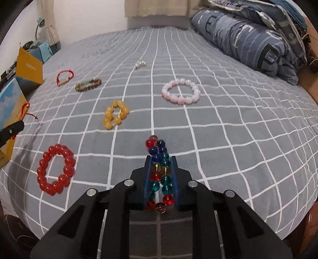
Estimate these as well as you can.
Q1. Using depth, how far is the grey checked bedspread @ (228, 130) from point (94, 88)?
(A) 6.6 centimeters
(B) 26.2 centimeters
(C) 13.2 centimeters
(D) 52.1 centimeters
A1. (B)

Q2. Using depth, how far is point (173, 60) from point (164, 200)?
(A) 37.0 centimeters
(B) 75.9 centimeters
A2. (A)

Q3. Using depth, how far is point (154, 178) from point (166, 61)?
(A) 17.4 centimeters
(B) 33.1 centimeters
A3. (B)

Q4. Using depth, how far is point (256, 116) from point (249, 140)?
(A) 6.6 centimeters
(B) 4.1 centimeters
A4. (A)

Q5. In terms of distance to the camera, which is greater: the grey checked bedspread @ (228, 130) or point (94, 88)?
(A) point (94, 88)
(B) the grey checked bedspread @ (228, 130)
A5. (A)

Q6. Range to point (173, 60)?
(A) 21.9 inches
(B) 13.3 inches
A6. (B)

